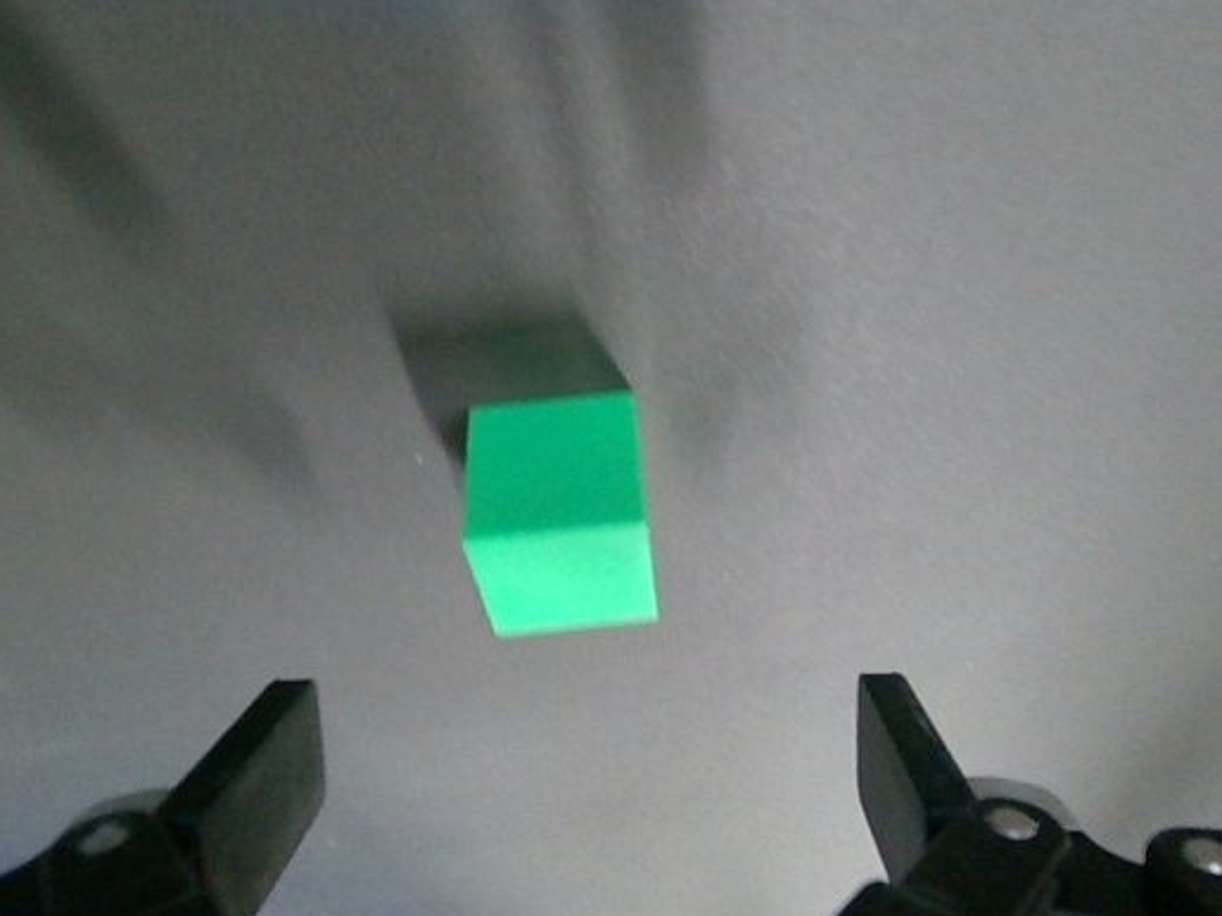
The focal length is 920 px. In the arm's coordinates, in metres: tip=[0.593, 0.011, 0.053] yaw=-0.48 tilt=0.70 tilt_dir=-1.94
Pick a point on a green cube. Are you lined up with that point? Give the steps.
Green cube: at (561, 516)
Spot straight below the gripper: (584, 592)
Gap right in the picture ≈ -0.003 m
Gap up in the picture ≈ 0.020 m
Picture right, in the arm's axes = (cos(yaw), sin(yaw)) = (cos(-0.48), sin(-0.48)) = (0.887, -0.462)
Picture up, in the arm's axes = (-sin(yaw), cos(yaw)) = (0.462, 0.887)
Move = gap right × picture right + gap up × picture up = -0.003 × (0.887, -0.462) + 0.020 × (0.462, 0.887) = (0.007, 0.019) m
Goal = tip + move = (0.593, 0.011) + (0.007, 0.019) = (0.600, 0.030) m
Length of the move = √(0.007² + 0.019²) = 0.02025 m
Lined up (within 0.02 m)? 0.02025 ≥ 0.02, so no
